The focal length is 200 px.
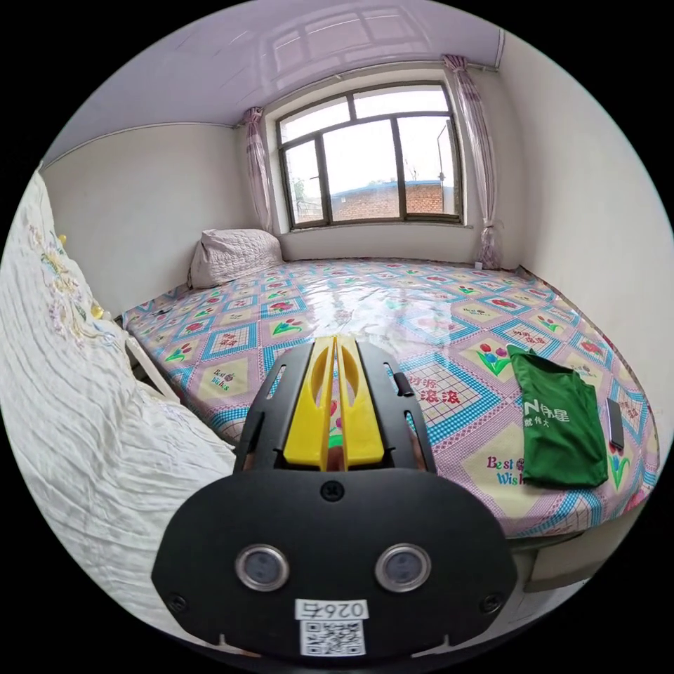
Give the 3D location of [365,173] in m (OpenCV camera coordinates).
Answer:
(0.321, -1.946, 1.814)

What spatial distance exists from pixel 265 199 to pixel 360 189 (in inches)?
50.11

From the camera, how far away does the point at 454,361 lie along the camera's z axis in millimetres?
537

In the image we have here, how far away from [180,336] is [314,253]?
1926 millimetres

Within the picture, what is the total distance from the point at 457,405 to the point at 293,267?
7.069 feet

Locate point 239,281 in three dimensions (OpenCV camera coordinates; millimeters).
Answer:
(-1068, -628, 1919)

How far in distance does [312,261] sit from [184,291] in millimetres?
1693

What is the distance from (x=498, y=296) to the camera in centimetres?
94.0

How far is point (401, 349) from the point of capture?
621 mm

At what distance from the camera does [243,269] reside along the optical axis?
207.9 centimetres

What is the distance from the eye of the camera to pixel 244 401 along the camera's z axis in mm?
491

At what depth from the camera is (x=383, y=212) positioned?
2.013 m

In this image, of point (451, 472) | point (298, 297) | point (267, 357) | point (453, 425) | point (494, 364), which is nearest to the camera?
point (451, 472)

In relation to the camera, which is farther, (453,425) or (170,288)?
(170,288)

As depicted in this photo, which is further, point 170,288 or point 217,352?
point 170,288

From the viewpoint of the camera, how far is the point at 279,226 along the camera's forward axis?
2418 millimetres

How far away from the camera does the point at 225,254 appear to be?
1883 millimetres

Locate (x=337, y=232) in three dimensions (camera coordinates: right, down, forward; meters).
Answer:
(-0.009, -1.269, 2.134)

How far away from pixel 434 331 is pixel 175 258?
9.094ft

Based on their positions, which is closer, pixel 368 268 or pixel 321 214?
pixel 368 268

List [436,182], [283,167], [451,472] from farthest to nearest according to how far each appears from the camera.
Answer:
[283,167] → [436,182] → [451,472]

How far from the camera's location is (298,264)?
7.543 feet

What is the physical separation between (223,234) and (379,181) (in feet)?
6.215
